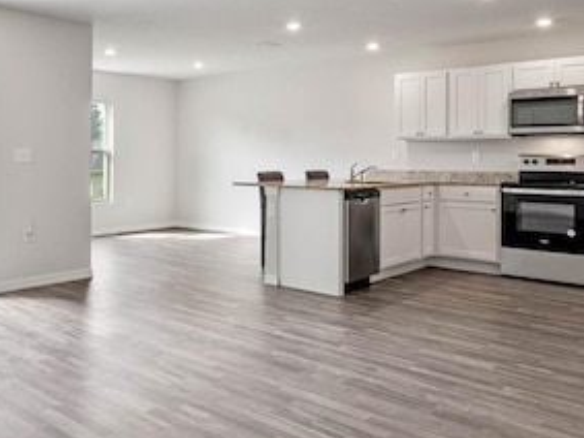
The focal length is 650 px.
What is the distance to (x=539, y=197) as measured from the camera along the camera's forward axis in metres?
6.83

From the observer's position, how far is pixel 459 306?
5.66 meters

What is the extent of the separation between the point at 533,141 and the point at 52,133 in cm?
501

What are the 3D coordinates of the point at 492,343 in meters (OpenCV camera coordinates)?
(1.21, 0.76, 4.59)

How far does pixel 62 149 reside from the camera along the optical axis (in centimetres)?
581

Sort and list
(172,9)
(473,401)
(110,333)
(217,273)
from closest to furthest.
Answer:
(473,401)
(110,333)
(172,9)
(217,273)

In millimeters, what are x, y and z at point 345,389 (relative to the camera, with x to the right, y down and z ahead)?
(239, 845, 3554)

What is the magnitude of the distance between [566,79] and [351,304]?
3.28 meters

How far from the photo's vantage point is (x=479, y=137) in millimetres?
7567

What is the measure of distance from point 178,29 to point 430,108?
3040 mm

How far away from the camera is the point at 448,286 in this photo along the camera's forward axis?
6567mm

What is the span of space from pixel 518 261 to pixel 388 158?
2.12m

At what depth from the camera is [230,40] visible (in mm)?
7132

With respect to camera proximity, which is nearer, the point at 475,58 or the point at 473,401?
the point at 473,401

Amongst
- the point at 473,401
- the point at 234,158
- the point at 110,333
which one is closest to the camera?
the point at 473,401

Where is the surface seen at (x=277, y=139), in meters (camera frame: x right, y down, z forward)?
(-0.24, -1.17, 9.59)

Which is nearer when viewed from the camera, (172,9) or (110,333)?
(110,333)

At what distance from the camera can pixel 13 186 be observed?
212 inches

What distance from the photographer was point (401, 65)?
27.3 ft

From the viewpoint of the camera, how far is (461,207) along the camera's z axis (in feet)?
24.2

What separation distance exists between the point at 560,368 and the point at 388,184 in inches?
107

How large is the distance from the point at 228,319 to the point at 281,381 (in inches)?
51.1

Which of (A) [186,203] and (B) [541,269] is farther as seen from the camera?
(A) [186,203]
